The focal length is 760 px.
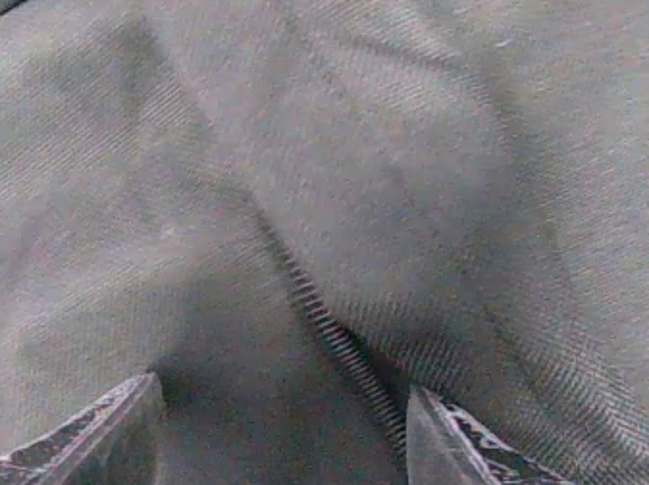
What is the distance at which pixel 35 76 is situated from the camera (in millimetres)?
159

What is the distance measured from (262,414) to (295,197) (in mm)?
44

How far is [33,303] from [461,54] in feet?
0.324

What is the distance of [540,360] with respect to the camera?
0.136 meters

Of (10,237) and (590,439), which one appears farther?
(10,237)

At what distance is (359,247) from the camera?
0.469ft

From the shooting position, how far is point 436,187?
0.140 m

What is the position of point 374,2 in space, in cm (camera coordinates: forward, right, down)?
(14.4, 0.9, -4.4)

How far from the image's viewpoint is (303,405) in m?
0.150

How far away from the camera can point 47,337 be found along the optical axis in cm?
15.2

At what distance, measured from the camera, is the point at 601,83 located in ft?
0.484

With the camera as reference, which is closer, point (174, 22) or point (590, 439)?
point (590, 439)

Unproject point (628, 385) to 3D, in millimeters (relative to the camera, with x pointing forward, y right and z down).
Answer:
(141, 57, 27)

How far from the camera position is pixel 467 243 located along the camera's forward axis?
13.9 centimetres

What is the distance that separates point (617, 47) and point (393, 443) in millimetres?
88

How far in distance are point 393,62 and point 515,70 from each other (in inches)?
0.95

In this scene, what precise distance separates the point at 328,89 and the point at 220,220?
33 mm

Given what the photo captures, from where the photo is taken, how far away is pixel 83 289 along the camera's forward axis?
6.00 inches

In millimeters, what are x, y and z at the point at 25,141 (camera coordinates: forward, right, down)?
(160, -63, -21)
